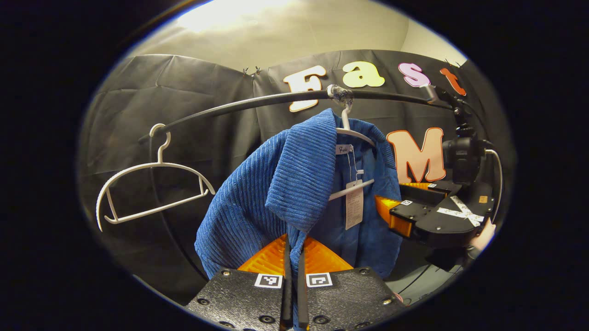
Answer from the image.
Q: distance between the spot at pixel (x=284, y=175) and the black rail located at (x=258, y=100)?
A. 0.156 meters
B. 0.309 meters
A

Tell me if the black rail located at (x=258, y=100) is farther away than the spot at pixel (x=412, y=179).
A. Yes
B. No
B

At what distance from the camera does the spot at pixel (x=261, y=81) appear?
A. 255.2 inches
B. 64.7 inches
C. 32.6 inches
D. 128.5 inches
C

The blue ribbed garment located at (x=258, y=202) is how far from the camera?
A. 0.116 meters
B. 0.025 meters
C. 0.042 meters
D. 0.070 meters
A

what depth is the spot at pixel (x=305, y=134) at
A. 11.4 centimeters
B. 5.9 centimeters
A

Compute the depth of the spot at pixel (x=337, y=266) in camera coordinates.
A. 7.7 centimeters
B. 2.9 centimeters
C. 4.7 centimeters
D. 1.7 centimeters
A

